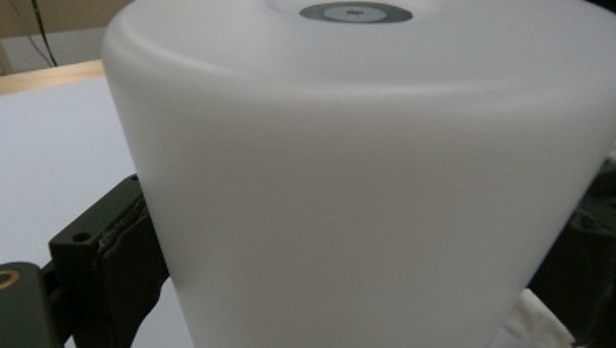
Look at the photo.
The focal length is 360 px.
Let me know the depth of the cup at column 360, row 183. Roughly is fine.
Estimated at 0.05m.

Camera-to-spot at column 104, row 322 range? Roughly is fine.
I'd say 0.07m.

What distance separates the spot at column 108, row 320 from the camera? Roughly is fine.
I'd estimate 0.07m.

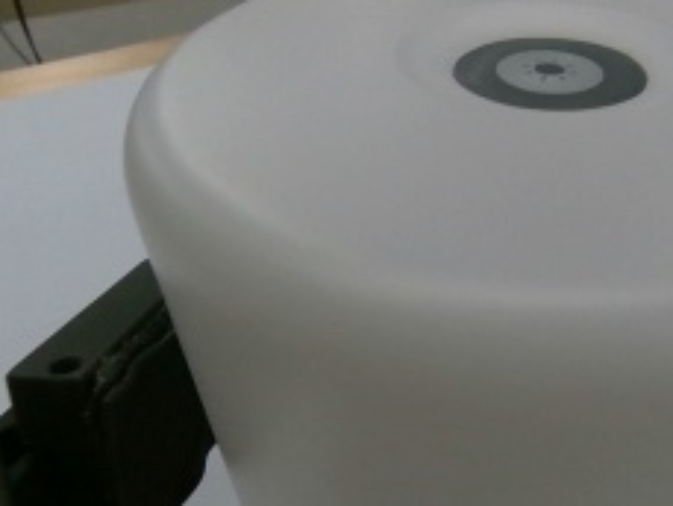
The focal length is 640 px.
Let me know the depth of the cylinder at column 562, row 313. Roughly is fine.
Estimated at 0.04m.

Camera-to-spot at column 27, row 4 range? Roughly is fine.
I'd say 1.46m.

What distance separates the spot at column 101, row 460 from the camera? Roughly is fine.
I'd estimate 0.07m.

